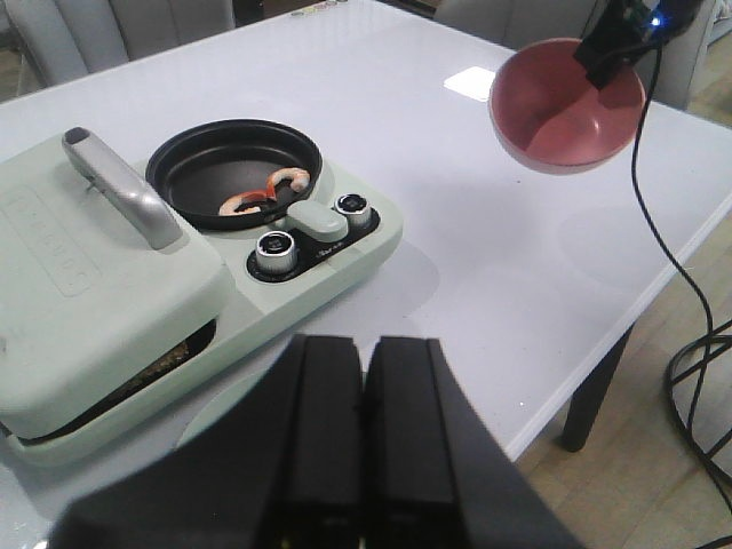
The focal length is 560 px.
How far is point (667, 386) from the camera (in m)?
1.373
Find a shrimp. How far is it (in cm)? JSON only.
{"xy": [301, 177], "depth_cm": 55.2}
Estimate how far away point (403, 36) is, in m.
0.992
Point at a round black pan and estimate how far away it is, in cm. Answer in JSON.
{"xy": [222, 159], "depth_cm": 59.7}
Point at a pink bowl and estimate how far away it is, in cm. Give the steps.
Location: (553, 119)
Edges: (498, 74), (627, 141)
Size in pixels = sqrt((627 - 498)^2 + (141 - 74)^2) = 145 px
True size ≈ 13.0 cm
Distance = focal length * true size / size in pixels = 560 * 13.0 / 145 = 50.2 cm
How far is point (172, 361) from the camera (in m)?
0.391
